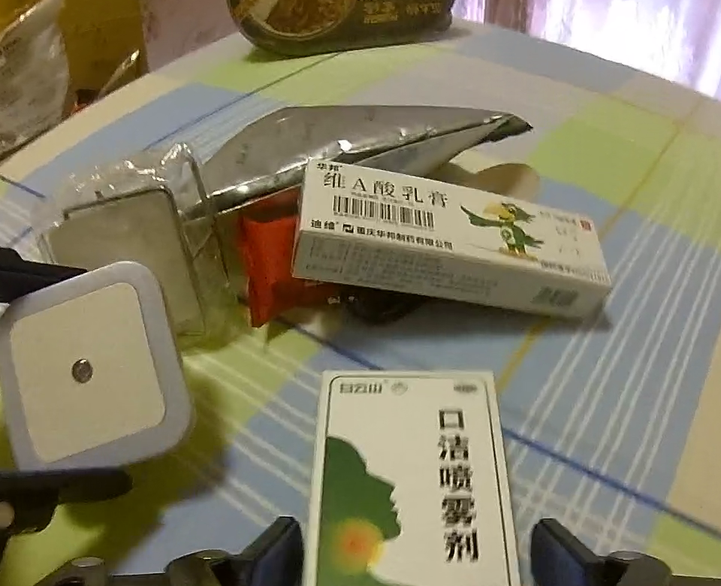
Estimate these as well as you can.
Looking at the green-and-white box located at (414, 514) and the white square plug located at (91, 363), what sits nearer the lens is the green-and-white box.
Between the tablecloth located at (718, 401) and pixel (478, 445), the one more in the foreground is pixel (478, 445).
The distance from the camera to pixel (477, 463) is 13 cm.
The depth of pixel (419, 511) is 12 cm.
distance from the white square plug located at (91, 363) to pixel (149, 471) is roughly 5 cm
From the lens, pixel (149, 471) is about 18 cm away.
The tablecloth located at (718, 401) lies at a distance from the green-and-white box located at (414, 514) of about 15 cm.
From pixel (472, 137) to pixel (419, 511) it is 19 cm.
